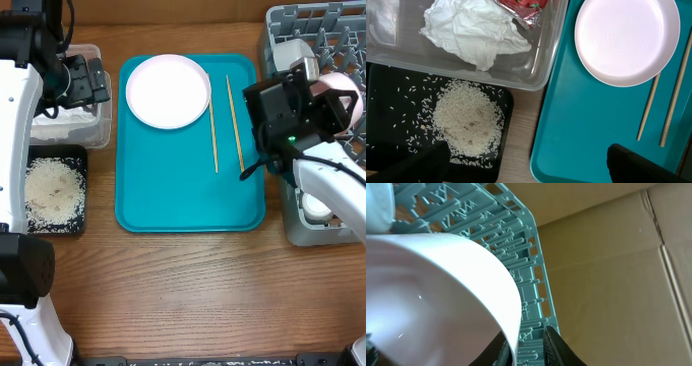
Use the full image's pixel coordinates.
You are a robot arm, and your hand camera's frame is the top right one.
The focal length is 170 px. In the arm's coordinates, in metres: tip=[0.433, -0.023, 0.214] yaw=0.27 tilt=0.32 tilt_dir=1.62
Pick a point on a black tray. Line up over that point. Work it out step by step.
Black tray: pixel (386, 81)
Spot straight below the gripper: (520, 93)
Error right in the image: about -0.239 m
Error up in the image: about 0.022 m
Image right, in the arm's axes = (cos(yaw), sin(yaw)) = (cos(0.27), sin(0.27)) = (0.964, 0.267)
Image up, in the arm's axes = (-sin(yaw), cos(yaw)) = (-0.267, 0.964)
Move = error right * image right + error up * image up = -0.239 * (0.964, 0.267) + 0.022 * (-0.267, 0.964) = (-0.236, -0.043) m
New position = tip + move = (0.433, -0.023) + (-0.236, -0.043) = (0.197, -0.066) m
Length of the move = sqrt((-0.236)^2 + (-0.043)^2) = 0.240 m
Lined up before the move (within 0.02 m)? 0.240 >= 0.02, so no
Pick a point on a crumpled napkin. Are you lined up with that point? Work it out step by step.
Crumpled napkin: pixel (476, 30)
Spot straight below the gripper: (520, 93)
Error right in the image: about -0.070 m
Error up in the image: about 0.104 m
Image right, in the arm's axes = (cos(yaw), sin(yaw)) = (cos(0.27), sin(0.27)) = (0.964, 0.267)
Image up, in the arm's axes = (-sin(yaw), cos(yaw)) = (-0.267, 0.964)
Move = error right * image right + error up * image up = -0.070 * (0.964, 0.267) + 0.104 * (-0.267, 0.964) = (-0.095, 0.082) m
New position = tip + move = (0.433, -0.023) + (-0.095, 0.082) = (0.338, 0.059) m
Length of the move = sqrt((-0.095)^2 + 0.082^2) = 0.125 m
Lined up (within 0.02 m)? 0.125 >= 0.02, so no
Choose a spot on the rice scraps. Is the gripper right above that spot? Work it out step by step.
Rice scraps: pixel (467, 119)
Spot straight below the gripper: (520, 93)
Error right in the image: about -0.098 m
Error up in the image: about -0.049 m
Image right, in the arm's axes = (cos(yaw), sin(yaw)) = (cos(0.27), sin(0.27)) = (0.964, 0.267)
Image up, in the arm's axes = (-sin(yaw), cos(yaw)) = (-0.267, 0.964)
Move = error right * image right + error up * image up = -0.098 * (0.964, 0.267) + (-0.049) * (-0.267, 0.964) = (-0.081, -0.073) m
New position = tip + move = (0.433, -0.023) + (-0.081, -0.073) = (0.352, -0.096) m
Length of the move = sqrt((-0.081)^2 + (-0.073)^2) = 0.109 m
Lined up (within 0.02 m)? 0.109 >= 0.02, so no
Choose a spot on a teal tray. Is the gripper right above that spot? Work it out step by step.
Teal tray: pixel (580, 127)
Spot straight below the gripper: (520, 93)
Error right in the image: about 0.118 m
Error up in the image: about -0.066 m
Image right, in the arm's axes = (cos(yaw), sin(yaw)) = (cos(0.27), sin(0.27)) = (0.964, 0.267)
Image up, in the arm's axes = (-sin(yaw), cos(yaw)) = (-0.267, 0.964)
Move = error right * image right + error up * image up = 0.118 * (0.964, 0.267) + (-0.066) * (-0.267, 0.964) = (0.131, -0.032) m
New position = tip + move = (0.433, -0.023) + (0.131, -0.032) = (0.564, -0.055) m
Length of the move = sqrt(0.131^2 + (-0.032)^2) = 0.135 m
Lined up (within 0.02 m)? 0.135 >= 0.02, so no
